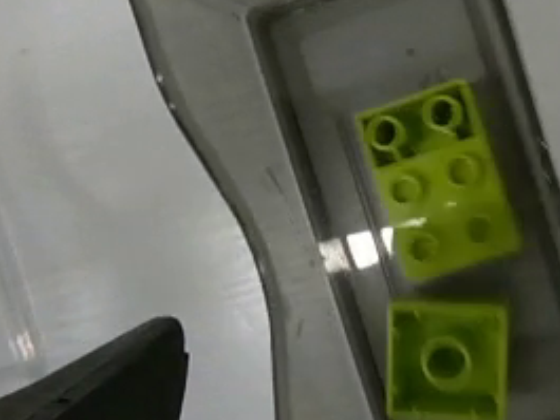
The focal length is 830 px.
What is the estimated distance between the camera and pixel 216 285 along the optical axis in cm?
26.5

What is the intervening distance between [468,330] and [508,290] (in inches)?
0.93

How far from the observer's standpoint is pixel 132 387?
0.417 ft

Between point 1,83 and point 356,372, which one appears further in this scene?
point 1,83

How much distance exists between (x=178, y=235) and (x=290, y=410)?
0.088 m

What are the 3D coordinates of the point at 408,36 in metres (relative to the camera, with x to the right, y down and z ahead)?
(0.037, -0.050, 0.239)

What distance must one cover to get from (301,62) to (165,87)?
0.066 meters

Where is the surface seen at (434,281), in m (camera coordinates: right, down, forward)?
(0.045, 0.021, 0.240)

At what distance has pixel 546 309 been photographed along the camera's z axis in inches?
9.03

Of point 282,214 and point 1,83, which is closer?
point 282,214

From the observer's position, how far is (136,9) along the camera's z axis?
0.646 ft

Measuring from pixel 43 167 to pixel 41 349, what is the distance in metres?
0.060

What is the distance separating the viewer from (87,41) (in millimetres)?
275

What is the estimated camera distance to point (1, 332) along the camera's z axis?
29.1 cm

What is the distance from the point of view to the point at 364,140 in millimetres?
223

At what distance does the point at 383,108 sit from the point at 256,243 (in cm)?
4.9

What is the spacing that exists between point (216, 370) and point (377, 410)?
2.08 inches

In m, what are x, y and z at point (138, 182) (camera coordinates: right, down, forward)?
(-0.044, -0.008, 0.272)

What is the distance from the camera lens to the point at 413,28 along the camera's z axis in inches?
9.39

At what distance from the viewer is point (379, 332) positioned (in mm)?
246
